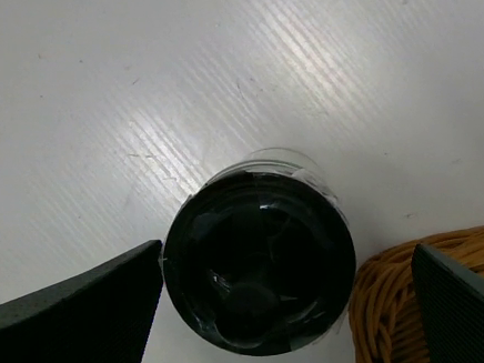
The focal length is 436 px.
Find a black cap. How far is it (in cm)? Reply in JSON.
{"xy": [259, 262], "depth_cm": 13.0}
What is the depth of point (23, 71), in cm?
22.9
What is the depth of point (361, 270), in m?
0.238
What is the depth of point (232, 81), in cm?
22.9
